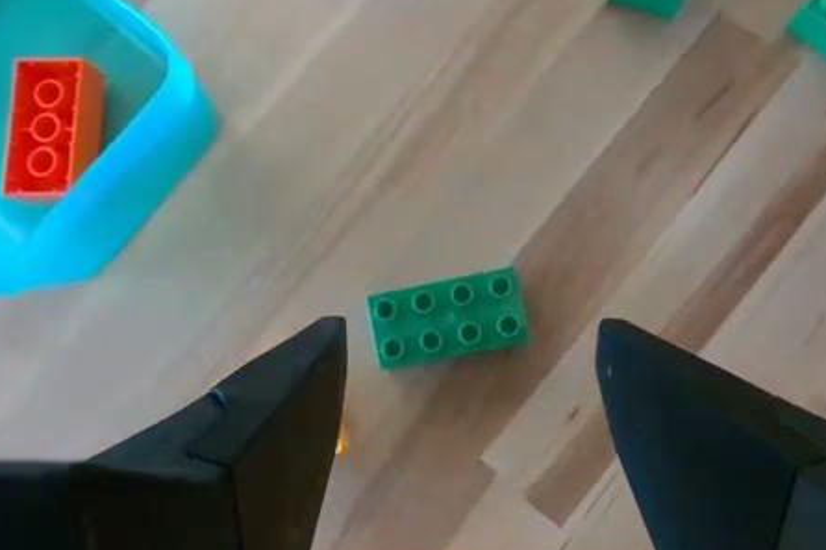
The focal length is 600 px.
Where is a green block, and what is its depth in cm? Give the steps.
Position in the image: (447, 317)
Edges: (373, 334), (523, 304)
Size in pixels = √((523 − 373)² + (334 − 304)²) = 153 px
Real size ≈ 6.3 cm
Depth = focal length × real size / size in pixels = 600 × 6.3 / 153 = 24.7 cm
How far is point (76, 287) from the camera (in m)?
0.281
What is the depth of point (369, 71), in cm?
28.5
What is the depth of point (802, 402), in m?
0.253
